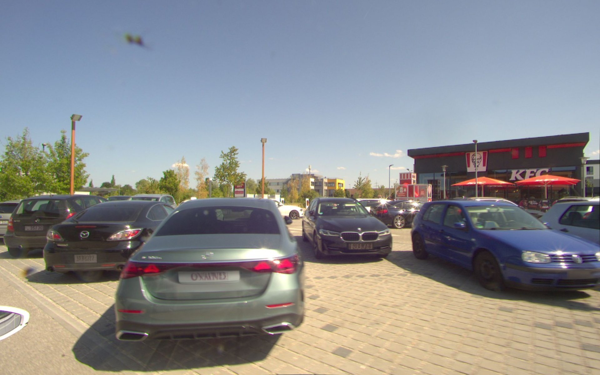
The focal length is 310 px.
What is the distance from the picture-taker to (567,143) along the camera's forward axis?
87.2ft

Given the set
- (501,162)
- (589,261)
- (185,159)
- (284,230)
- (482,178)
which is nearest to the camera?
(284,230)

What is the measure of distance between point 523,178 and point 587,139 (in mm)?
5364

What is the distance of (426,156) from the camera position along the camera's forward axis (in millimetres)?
34298

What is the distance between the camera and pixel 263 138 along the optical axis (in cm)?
2396

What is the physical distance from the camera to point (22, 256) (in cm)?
788

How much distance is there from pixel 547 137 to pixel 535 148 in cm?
180

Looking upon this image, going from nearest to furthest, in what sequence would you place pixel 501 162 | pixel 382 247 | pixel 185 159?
pixel 382 247 < pixel 501 162 < pixel 185 159

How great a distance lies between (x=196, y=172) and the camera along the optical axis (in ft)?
194

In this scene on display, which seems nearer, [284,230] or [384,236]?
[284,230]

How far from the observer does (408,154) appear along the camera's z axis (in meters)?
34.2

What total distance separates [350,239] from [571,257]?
378cm

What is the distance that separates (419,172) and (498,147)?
26.5 ft

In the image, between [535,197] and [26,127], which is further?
[535,197]

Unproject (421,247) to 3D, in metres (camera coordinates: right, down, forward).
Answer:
(2.94, 1.27, 7.45)

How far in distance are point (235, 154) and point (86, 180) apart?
41.8 feet

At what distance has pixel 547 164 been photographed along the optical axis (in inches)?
1097

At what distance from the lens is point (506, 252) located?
4754 millimetres

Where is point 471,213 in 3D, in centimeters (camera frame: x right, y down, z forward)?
(338, 38, 605)

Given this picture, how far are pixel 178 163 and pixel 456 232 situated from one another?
58311mm

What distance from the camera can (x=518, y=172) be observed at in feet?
96.4

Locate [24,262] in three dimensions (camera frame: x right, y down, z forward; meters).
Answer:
(-6.46, 1.56, 7.18)

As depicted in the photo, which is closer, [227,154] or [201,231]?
[201,231]
